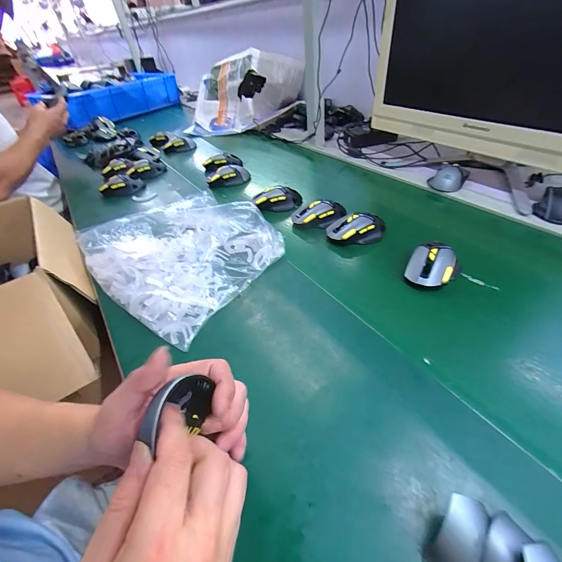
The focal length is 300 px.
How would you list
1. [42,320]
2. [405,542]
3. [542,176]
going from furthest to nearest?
[542,176]
[42,320]
[405,542]

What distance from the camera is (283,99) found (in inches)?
47.49

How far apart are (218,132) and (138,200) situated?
601 millimetres

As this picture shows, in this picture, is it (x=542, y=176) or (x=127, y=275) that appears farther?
(x=542, y=176)

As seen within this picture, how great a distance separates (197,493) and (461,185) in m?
0.747

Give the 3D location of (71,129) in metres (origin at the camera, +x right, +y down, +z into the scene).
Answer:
(-0.914, -0.662, 1.289)

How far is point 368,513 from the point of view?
10.27 inches

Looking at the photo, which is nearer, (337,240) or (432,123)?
(337,240)

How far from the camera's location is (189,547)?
0.158 metres

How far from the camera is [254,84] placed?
3.931ft

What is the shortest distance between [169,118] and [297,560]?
5.931ft

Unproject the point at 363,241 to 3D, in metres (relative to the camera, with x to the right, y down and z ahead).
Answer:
(0.154, -0.074, 0.550)

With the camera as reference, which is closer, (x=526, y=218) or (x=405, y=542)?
(x=405, y=542)

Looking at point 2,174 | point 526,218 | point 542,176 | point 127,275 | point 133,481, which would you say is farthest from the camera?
point 2,174

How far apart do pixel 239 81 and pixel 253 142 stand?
1.095 feet

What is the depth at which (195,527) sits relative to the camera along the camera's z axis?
6.49 inches

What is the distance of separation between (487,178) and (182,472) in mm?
862

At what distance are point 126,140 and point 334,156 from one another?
80.4cm

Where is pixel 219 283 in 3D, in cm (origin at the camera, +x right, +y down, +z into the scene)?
(-10.1, 0.4, 48.4)

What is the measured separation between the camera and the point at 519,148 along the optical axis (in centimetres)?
54.3

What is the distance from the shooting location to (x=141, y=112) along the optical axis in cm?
154.5

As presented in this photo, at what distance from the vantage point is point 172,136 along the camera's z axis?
1085 mm

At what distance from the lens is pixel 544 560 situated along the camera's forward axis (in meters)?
0.202
